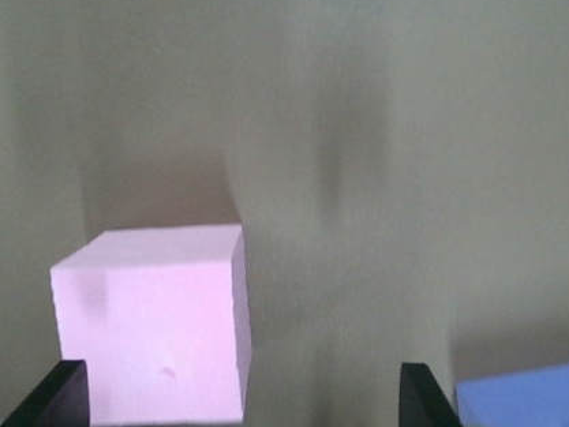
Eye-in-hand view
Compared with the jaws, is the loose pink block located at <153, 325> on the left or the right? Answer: Left
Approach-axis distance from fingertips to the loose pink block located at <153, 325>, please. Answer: 20 mm
